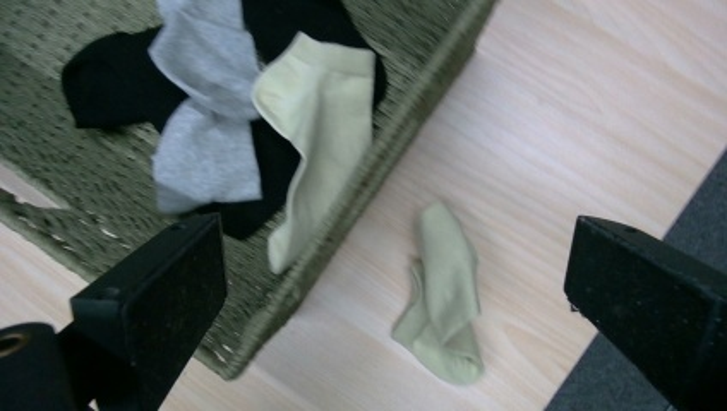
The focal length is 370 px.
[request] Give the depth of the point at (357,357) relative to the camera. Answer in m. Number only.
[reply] 0.293
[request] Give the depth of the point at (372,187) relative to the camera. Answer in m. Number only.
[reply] 0.230
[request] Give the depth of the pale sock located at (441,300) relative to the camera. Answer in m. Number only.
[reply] 0.285
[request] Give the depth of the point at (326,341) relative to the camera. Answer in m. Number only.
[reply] 0.296
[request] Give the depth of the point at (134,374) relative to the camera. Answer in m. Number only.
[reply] 0.060
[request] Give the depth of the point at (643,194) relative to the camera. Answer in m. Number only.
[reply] 0.271
